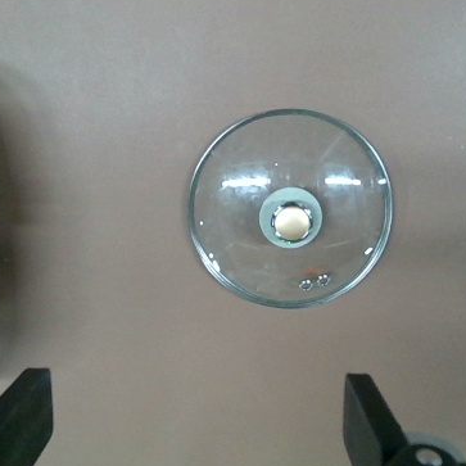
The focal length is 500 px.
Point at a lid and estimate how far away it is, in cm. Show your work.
Position in the image: (290, 194)
Edge pixels: (189, 208), (392, 208)
Apparent size = 392 - 189 = 203 px
Physical size ≈ 24.0 cm
Depth = focal length · physical size / apparent size = 500 · 24.0 / 203 = 59.1 cm
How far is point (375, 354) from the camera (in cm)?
62.3
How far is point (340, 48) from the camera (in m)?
0.556
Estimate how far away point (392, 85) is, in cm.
56.0
